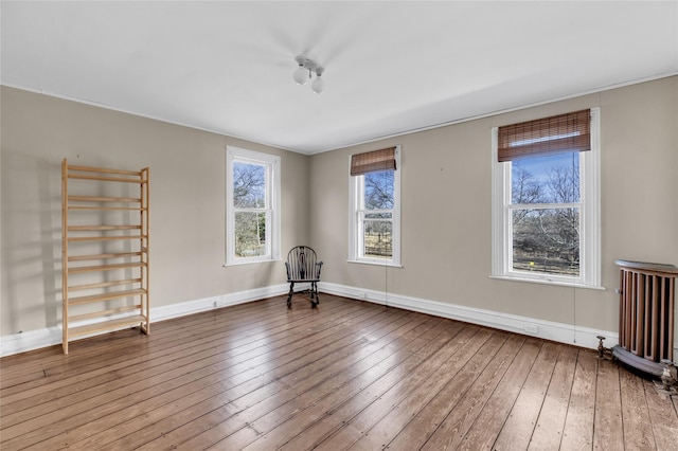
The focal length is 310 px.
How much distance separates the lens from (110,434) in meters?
1.84

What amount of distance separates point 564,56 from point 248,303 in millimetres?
4759

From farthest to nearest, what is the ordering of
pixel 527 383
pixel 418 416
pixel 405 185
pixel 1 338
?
pixel 405 185 → pixel 1 338 → pixel 527 383 → pixel 418 416

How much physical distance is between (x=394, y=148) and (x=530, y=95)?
6.01 feet

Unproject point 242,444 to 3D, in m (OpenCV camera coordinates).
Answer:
(-0.56, 1.26, 1.76)

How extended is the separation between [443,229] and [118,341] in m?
4.04

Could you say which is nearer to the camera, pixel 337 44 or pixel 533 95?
pixel 337 44

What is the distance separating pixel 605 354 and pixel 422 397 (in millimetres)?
2038

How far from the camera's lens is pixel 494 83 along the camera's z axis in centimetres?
292

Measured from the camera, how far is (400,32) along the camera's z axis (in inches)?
84.1

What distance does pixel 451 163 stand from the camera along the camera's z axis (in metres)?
4.02

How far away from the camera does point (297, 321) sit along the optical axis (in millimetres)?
3943

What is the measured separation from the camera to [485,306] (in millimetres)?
3732

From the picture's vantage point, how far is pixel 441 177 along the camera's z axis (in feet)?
13.5

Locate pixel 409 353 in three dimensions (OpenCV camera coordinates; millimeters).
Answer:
(694, 1258, 3006)

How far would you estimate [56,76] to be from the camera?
2.80m

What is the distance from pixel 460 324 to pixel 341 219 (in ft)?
8.20

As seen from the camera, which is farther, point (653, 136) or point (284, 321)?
point (284, 321)

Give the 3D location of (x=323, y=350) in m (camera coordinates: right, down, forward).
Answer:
(-0.15, 1.25, 3.05)

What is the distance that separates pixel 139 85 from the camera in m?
2.96

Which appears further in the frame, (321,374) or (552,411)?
(321,374)

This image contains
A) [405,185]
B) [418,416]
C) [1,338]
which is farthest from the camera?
[405,185]

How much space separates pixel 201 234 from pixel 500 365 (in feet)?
12.9
